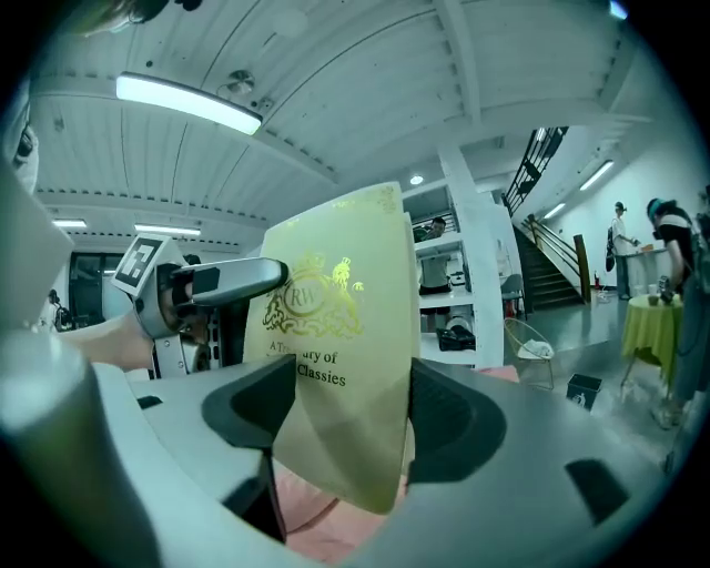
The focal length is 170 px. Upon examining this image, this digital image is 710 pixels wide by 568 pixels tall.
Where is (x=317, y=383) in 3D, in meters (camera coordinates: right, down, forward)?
(-0.022, 0.066, 0.094)

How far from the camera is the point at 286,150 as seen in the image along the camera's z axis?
1.474 meters

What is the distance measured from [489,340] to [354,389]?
1595 millimetres

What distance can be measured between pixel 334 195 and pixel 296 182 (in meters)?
0.605

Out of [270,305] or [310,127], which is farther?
[310,127]

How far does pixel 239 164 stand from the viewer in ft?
5.193

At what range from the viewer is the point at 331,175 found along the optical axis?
206.2cm

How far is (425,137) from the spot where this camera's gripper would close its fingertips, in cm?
228.8

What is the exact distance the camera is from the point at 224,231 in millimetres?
3236

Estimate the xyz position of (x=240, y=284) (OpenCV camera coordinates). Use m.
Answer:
(-0.078, 0.004, 0.103)

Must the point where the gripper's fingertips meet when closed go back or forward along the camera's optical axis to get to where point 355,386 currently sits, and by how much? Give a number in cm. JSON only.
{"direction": "back", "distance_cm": 2.1}

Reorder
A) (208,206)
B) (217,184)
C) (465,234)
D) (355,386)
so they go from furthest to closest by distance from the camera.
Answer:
(208,206) → (217,184) → (465,234) → (355,386)

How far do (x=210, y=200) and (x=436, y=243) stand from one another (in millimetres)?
3201

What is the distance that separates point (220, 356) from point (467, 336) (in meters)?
1.439

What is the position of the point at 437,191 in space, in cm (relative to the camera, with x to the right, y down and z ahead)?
(63.5, -66.1, 109.9)

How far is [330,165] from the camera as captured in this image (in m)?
2.005

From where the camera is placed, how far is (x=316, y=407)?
91 millimetres

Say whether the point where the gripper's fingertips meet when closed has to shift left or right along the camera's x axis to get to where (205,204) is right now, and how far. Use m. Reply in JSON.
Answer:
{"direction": "left", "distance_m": 2.451}

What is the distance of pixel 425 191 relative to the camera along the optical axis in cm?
109.8

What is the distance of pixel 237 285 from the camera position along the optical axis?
102 millimetres

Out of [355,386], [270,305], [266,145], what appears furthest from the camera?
[266,145]

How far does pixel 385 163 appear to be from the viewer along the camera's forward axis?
1.761 metres

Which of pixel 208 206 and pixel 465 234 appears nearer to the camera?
pixel 465 234

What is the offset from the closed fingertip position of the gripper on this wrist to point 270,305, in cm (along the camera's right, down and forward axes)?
(-6.3, -3.0, 2.6)

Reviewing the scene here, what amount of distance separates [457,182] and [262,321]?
6.044 feet

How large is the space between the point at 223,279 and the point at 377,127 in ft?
7.070

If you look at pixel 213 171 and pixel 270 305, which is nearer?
pixel 270 305
